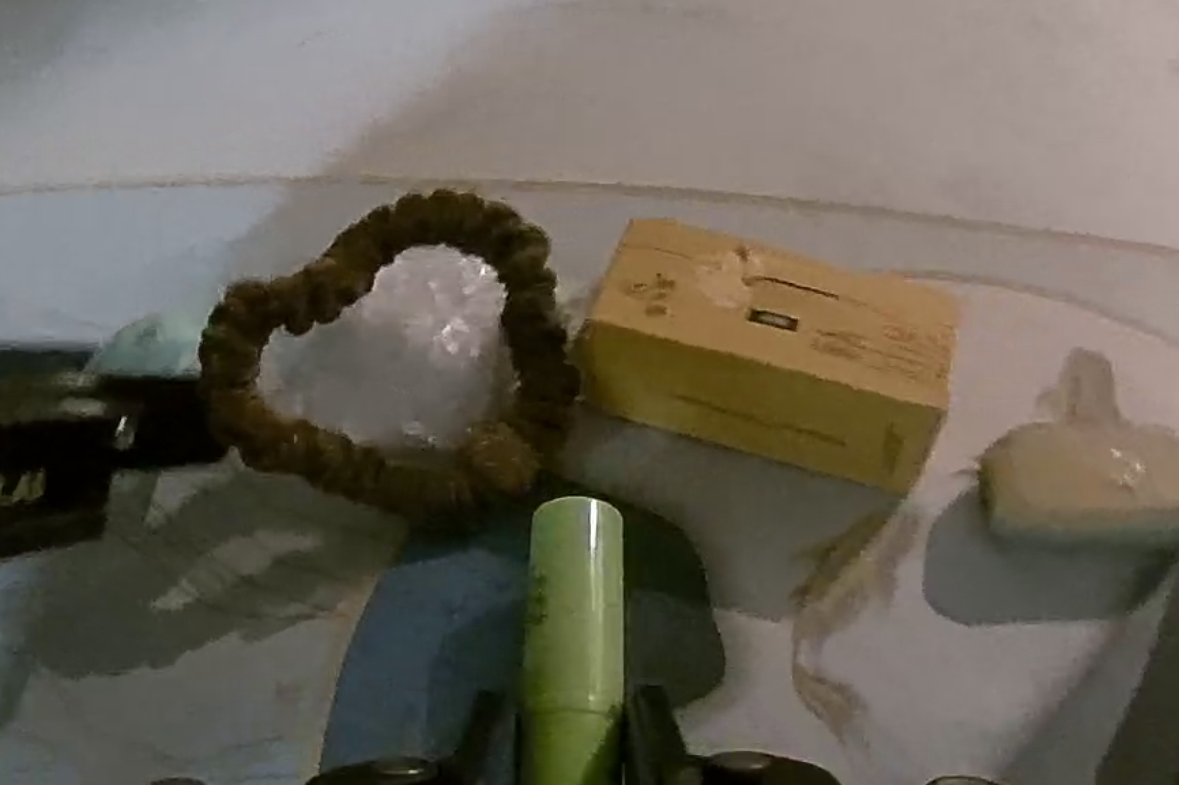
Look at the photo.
- What's the actual width across the cardboard box near (778, 355)?
A. 7.0 centimeters
B. 4.1 centimeters
C. 12.0 centimeters
- B. 4.1 centimeters
- Before I go further, how long is the cardboard box near (778, 355)?
A. 6.9 centimeters
B. 4.5 centimeters
C. 1.9 centimeters
D. 2.9 centimeters
- A. 6.9 centimeters
- At what distance from the camera does the cardboard box near (778, 355) appear?
A. 9.8 centimeters
B. 18.4 centimeters
- B. 18.4 centimeters
